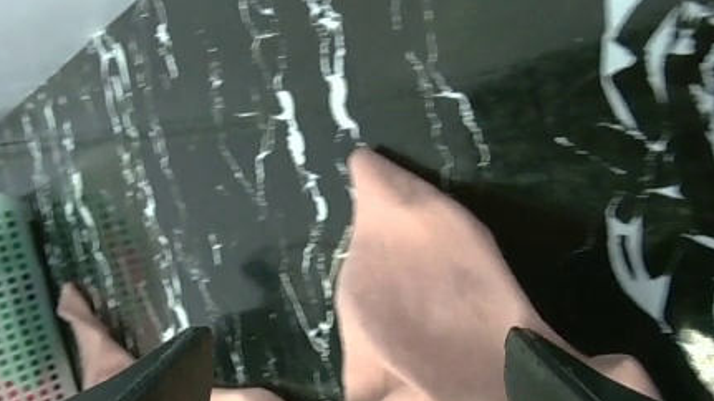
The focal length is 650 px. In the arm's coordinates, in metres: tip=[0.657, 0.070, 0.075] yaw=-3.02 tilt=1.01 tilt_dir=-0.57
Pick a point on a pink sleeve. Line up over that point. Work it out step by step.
Pink sleeve: pixel (424, 317)
Spot straight below the gripper: (481, 296)
Gap right in the picture ≈ -0.017 m
Gap up in the picture ≈ -0.010 m
Picture right, in the arm's axes = (cos(yaw), sin(yaw)) = (cos(-3.02), sin(-3.02)) = (-0.993, -0.121)
Picture up, in the arm's axes = (-sin(yaw), cos(yaw)) = (0.121, -0.993)
Move = gap right · picture right + gap up · picture up = -0.017 · (-0.993, -0.121) + (-0.010) · (0.121, -0.993) = (0.016, 0.012) m
Goal = tip + move = (0.657, 0.070) + (0.016, 0.012) = (0.673, 0.082) m
Distance to move = √(0.016² + 0.012²) = 0.02000 m
Lined up to begin with (within 0.02 m)? 0.02000 ≥ 0.02, so no
